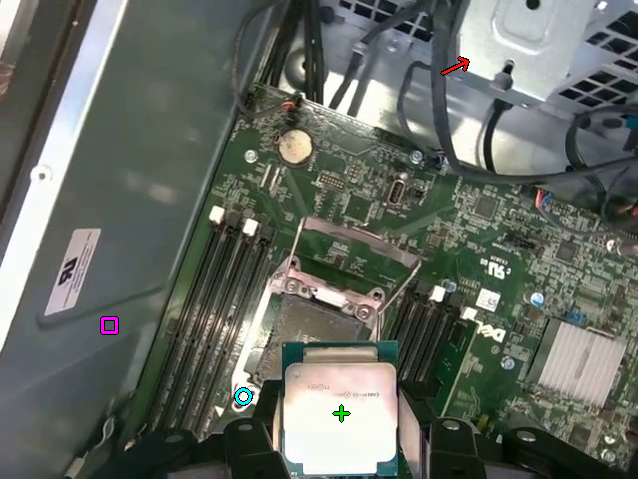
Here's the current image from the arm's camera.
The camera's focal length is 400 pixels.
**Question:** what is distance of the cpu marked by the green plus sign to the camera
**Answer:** 150 mm.

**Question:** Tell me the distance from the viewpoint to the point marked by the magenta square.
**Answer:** 179 mm.

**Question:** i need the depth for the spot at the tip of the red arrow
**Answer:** 161 mm.

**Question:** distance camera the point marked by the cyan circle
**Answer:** 244 mm.

